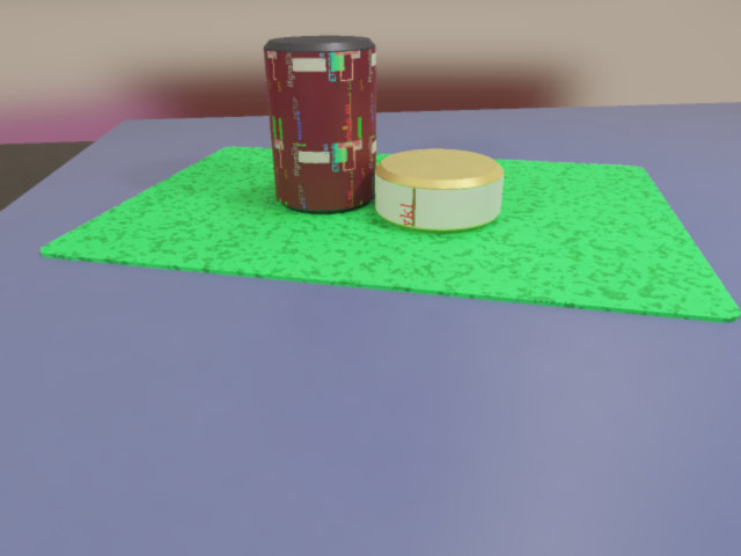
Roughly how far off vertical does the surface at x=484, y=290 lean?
~88°.
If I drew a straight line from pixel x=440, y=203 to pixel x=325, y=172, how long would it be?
~8.2 centimeters.
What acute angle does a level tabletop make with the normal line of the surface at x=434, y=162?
~90°.
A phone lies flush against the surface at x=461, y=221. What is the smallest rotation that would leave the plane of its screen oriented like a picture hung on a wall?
~1°.
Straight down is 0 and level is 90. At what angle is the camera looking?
~64°.
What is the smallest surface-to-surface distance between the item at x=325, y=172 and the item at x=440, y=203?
~0.5 centimeters.
